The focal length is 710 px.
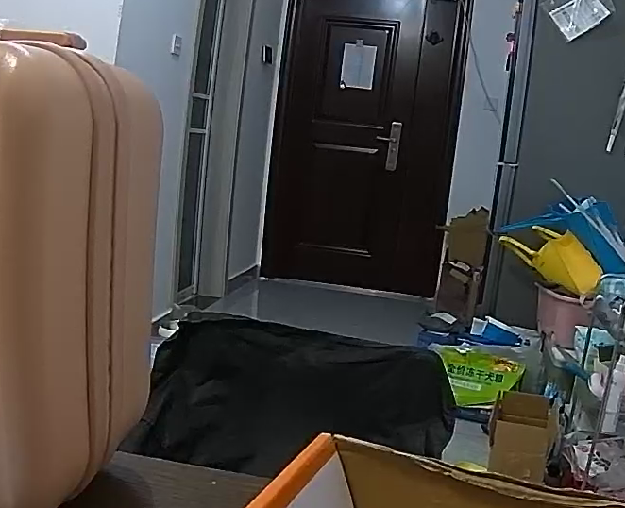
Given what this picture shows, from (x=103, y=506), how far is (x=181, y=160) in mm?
3110

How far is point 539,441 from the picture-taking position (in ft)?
5.986

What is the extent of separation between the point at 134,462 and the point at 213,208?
352.1 centimetres

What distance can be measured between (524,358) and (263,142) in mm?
2529

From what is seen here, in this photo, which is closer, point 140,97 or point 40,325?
point 40,325

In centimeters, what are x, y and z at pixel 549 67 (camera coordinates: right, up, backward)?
(90.8, 76.7, -262.6)

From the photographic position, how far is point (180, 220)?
3.517 metres

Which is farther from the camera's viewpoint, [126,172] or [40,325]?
[126,172]

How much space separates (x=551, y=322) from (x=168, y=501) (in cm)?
227.8

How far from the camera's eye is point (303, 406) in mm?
1076

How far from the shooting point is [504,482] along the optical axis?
286 millimetres

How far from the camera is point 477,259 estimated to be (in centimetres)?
358.1

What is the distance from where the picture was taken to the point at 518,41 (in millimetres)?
2643

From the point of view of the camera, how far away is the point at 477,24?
422.6cm

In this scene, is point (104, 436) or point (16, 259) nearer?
point (16, 259)

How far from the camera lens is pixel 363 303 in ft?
14.212

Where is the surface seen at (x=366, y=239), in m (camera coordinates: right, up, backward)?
(0.348, 0.097, -4.585)

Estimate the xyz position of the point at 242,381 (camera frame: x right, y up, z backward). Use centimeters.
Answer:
(-11.4, -20.1, -111.8)

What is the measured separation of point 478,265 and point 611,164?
1045mm

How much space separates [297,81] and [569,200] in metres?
2.346

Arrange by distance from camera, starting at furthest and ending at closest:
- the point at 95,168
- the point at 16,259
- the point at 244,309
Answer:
the point at 244,309, the point at 95,168, the point at 16,259

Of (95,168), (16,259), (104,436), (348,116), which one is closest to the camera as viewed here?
(16,259)

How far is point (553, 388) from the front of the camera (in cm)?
221.6
